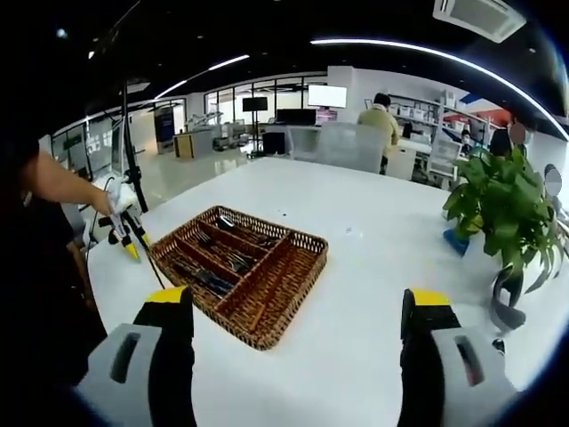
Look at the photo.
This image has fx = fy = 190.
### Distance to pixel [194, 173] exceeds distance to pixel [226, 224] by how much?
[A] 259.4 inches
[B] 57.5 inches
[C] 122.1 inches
C

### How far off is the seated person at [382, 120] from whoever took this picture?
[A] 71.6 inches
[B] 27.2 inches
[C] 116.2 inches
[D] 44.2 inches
A

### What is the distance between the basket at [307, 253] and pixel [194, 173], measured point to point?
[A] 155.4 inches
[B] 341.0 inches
A

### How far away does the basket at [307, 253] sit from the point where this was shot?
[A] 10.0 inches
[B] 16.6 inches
B

